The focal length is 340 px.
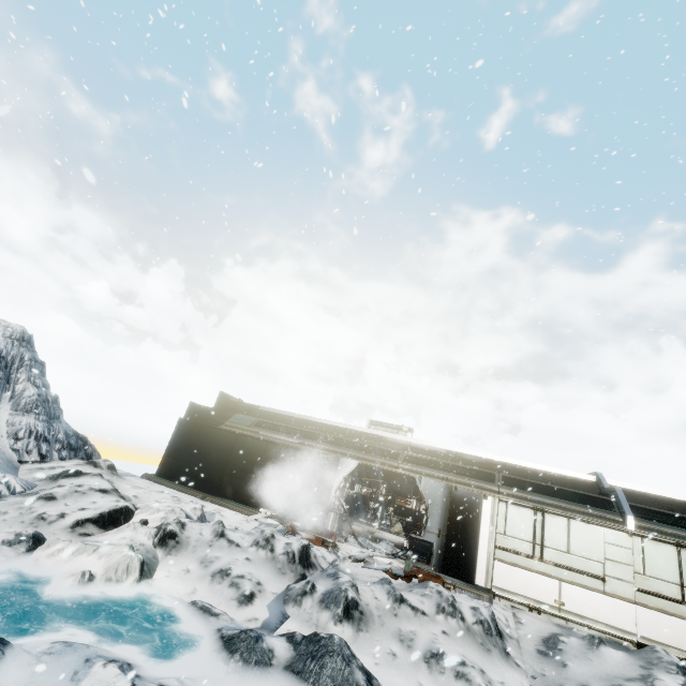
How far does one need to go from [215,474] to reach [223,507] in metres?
1.95

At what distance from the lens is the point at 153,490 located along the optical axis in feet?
43.7

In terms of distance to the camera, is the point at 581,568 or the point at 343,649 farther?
the point at 581,568

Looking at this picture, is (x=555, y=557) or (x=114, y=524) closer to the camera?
(x=114, y=524)

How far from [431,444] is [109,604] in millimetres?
12562

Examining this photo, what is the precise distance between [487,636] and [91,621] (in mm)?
8059

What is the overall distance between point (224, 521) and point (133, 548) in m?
4.16

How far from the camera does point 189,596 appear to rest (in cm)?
734

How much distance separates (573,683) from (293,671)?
578 centimetres

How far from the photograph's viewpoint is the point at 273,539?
9508mm

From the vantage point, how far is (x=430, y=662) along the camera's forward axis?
664cm

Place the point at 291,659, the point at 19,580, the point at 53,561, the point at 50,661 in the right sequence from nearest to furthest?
the point at 50,661 → the point at 291,659 → the point at 19,580 → the point at 53,561

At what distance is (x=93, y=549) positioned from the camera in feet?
24.7

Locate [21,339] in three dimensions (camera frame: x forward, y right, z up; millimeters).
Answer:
(14984, -14024, 164)

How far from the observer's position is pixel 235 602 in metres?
7.28

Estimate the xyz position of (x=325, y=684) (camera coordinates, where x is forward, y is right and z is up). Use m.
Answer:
(5.45, -0.28, -5.43)

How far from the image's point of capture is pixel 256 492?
14.1 m

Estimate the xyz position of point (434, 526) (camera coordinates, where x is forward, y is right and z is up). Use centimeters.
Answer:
(1152, 308, -617)

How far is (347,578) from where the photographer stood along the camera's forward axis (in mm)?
8586

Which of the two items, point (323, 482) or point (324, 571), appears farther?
point (323, 482)

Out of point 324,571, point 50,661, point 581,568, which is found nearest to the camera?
point 50,661

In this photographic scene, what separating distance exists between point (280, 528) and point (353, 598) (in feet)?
15.8

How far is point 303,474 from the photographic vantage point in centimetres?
1398
